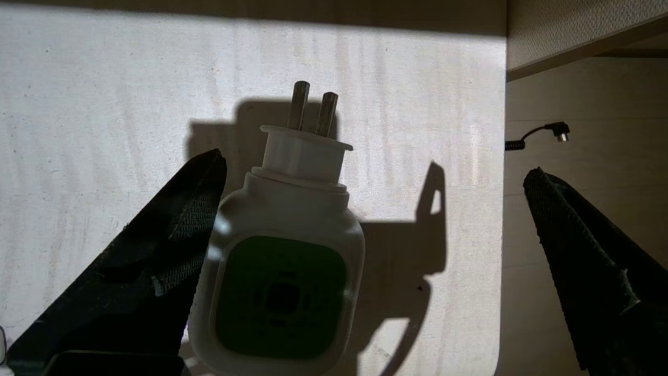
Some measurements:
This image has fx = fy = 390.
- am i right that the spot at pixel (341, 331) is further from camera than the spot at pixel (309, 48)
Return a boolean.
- False
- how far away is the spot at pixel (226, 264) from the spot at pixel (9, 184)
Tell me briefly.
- Close to 0.138 m.
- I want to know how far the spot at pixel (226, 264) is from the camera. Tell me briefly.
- Roughly 0.112 m from the viewpoint.
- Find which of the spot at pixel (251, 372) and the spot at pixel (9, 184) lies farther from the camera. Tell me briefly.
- The spot at pixel (9, 184) is further away.
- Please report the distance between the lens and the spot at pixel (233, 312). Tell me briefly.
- 0.115 m from the camera.
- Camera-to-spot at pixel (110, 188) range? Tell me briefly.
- About 0.189 m from the camera.
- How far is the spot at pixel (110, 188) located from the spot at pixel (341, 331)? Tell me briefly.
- ~0.134 m
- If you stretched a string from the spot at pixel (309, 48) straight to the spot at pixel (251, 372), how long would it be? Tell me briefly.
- Around 0.149 m, point to point.
